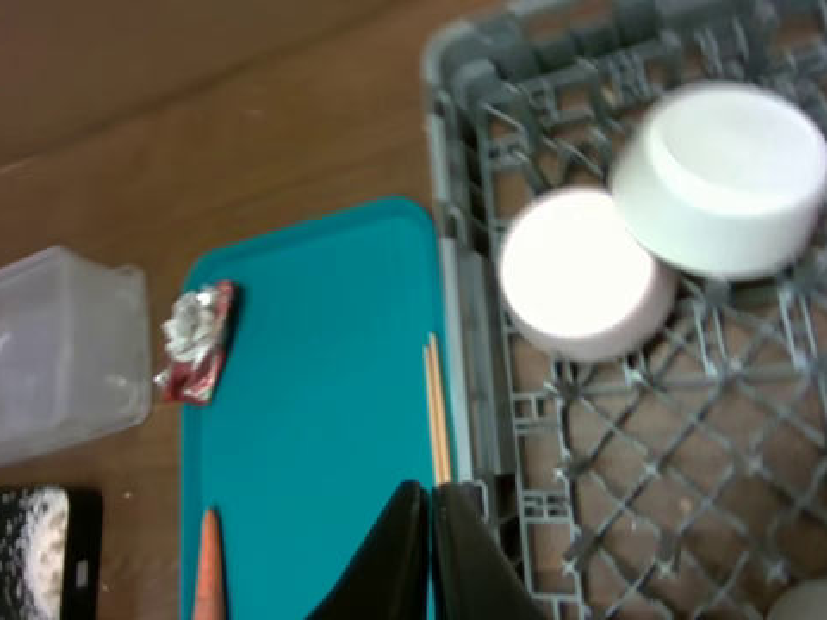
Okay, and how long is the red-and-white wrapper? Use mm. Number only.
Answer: 116
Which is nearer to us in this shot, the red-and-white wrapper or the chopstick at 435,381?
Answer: chopstick
